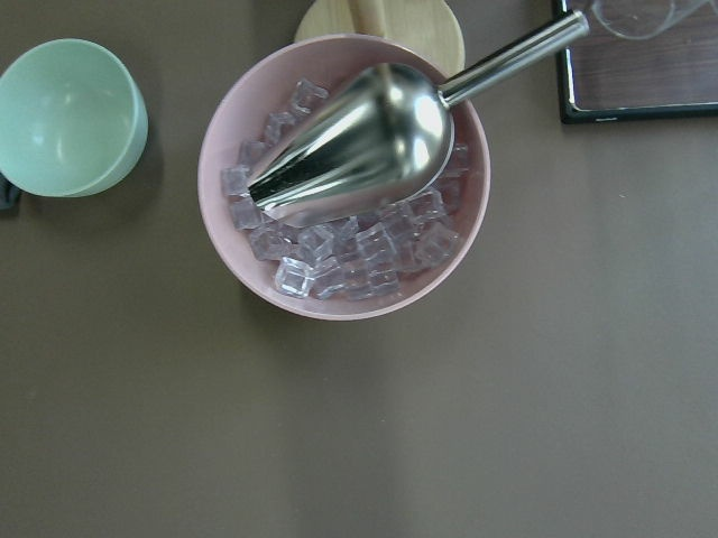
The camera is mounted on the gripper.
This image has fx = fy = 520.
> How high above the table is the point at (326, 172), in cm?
It's 9.9cm up.
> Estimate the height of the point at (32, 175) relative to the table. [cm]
Its height is 3.6cm.
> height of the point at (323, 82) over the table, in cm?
It's 6.0cm up.
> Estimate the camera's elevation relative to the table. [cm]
The camera is at 43.4cm.
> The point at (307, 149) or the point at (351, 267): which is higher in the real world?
It's the point at (307, 149).
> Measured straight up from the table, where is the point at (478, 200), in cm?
It's 8.9cm up.
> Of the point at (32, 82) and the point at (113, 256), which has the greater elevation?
It's the point at (32, 82).
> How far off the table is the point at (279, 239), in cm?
Its height is 6.0cm.
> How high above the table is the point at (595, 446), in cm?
Its height is 0.0cm.
